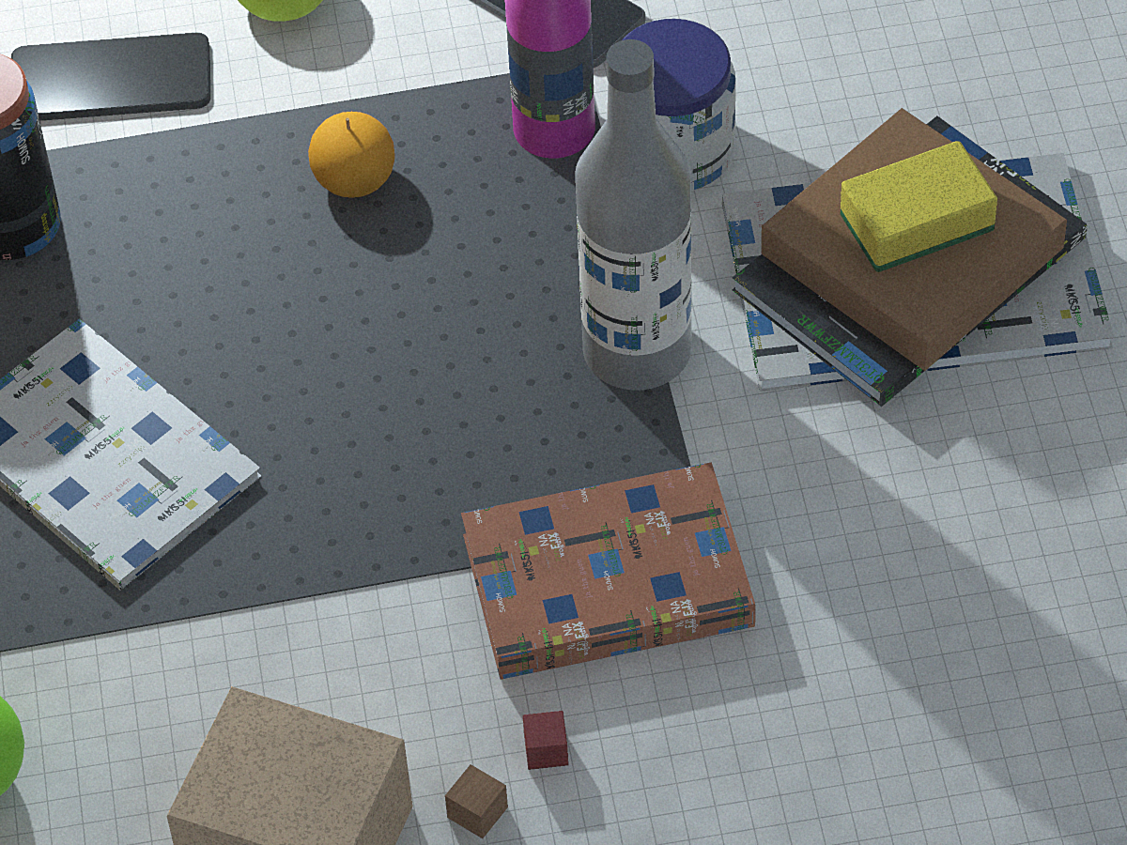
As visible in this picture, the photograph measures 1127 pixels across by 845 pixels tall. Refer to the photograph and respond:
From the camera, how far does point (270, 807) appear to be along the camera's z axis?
7.347 ft

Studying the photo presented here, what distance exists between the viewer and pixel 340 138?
8.502ft

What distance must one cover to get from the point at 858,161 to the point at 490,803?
0.558 meters

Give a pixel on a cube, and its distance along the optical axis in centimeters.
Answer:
(545, 740), 232.9 centimeters

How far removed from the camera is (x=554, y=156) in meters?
2.646

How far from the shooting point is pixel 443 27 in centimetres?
272.9

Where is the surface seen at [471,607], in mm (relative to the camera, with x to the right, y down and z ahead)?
(-61, 123, 2422)

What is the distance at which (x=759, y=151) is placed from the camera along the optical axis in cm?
264.8

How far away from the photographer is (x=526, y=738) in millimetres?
2330

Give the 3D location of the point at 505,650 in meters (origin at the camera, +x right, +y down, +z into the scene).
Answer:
(-0.037, 0.148, 2.368)

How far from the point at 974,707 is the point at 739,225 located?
1.379 ft

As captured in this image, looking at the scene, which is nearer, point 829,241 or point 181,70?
point 829,241

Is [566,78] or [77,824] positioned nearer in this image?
[77,824]

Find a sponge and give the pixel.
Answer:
[918, 206]

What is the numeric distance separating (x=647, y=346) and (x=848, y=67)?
33.5 centimetres

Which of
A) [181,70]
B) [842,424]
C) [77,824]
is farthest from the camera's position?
[181,70]

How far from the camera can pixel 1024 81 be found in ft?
8.792

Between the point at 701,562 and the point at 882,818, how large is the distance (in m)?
0.212

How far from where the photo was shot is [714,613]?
7.811 feet
